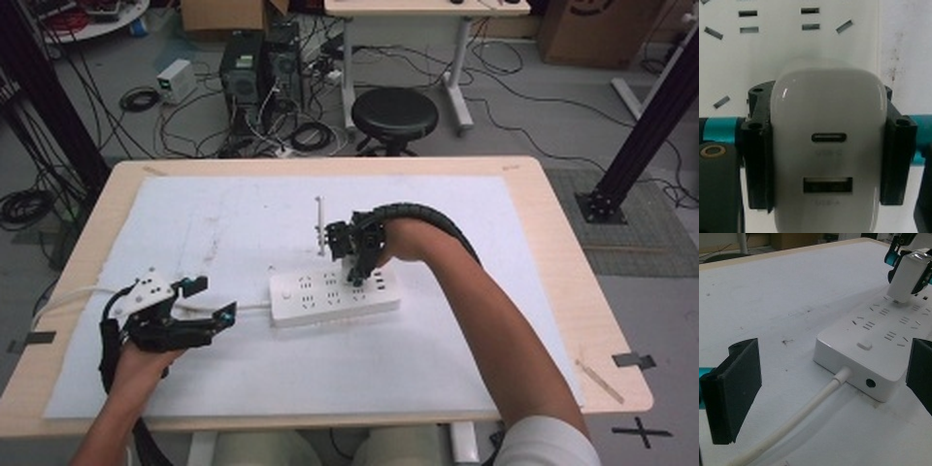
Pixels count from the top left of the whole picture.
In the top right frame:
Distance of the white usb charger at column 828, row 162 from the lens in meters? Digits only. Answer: 0.079
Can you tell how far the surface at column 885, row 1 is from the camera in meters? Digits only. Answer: 0.152
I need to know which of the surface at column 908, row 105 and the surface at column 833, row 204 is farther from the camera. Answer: surface at column 908, row 105
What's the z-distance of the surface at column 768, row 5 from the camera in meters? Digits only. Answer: 0.114
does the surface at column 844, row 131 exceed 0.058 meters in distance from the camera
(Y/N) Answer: Y
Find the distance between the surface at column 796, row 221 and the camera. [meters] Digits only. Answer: 0.083
